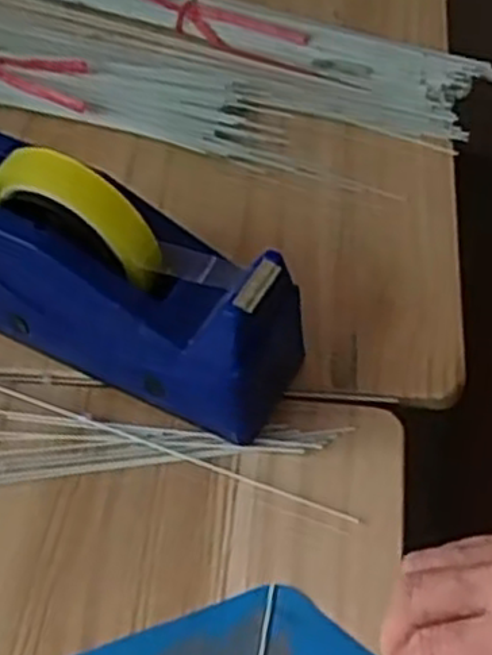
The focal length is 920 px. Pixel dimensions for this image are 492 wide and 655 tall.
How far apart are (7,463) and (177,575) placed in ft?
0.38

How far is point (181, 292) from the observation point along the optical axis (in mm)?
450

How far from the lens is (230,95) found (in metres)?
0.66

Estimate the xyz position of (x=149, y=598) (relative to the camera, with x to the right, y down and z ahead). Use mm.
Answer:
(-48, 134, 446)

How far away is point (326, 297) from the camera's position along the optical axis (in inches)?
22.11

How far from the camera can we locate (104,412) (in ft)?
1.71

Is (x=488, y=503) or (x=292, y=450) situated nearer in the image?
(x=292, y=450)

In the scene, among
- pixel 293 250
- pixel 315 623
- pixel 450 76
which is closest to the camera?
pixel 315 623

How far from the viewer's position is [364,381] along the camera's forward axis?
0.52 metres

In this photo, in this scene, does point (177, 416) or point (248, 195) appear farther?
point (248, 195)

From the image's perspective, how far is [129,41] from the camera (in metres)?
0.71

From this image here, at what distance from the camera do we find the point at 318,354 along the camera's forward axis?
535 mm

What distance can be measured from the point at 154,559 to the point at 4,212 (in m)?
0.19

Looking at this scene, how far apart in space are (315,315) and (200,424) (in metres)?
0.11

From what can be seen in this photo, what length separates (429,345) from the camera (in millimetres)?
520

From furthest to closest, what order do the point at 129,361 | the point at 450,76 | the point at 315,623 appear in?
the point at 450,76
the point at 129,361
the point at 315,623

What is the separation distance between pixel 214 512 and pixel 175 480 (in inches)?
1.14

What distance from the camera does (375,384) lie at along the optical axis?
20.37 inches

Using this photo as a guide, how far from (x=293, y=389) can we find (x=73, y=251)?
149 mm

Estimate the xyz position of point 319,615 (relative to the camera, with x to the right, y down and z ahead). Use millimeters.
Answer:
(35, 139, 439)

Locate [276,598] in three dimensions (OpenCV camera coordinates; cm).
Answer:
(1.5, 13.3, 44.3)

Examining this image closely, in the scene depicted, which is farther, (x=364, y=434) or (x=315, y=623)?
(x=364, y=434)

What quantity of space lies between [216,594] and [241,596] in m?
0.01
